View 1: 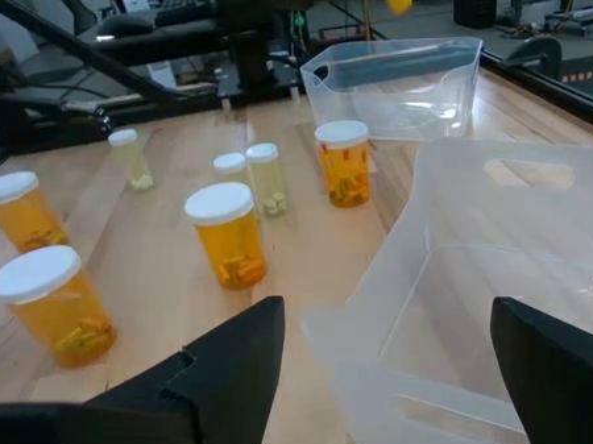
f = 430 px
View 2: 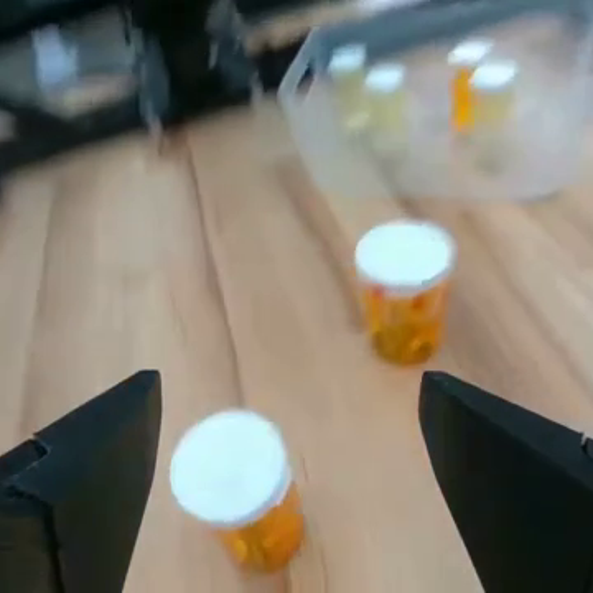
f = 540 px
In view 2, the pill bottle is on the right.
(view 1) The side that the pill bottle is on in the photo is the left.
